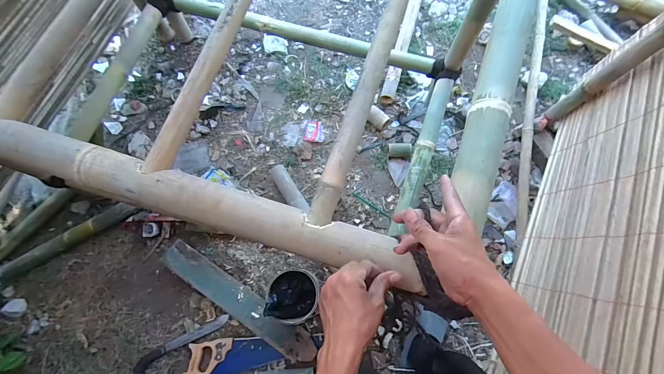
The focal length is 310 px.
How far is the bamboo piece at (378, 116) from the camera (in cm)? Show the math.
Edges: (369, 112), (387, 125)
True size ≈ 10.8 cm
Size in the image = √((387 - 369)² + (125 - 112)²) = 22 px
Distance from the camera = focal length × true size / size in the image = 310 × 10.8 / 22 = 152.2 cm
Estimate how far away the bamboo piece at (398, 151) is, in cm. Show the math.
Edges: (388, 150), (412, 150)
True size ≈ 11.1 cm
Size in the image = 412 - 388 = 24 px
Distance from the camera = focal length × true size / size in the image = 310 × 11.1 / 24 = 143.4 cm
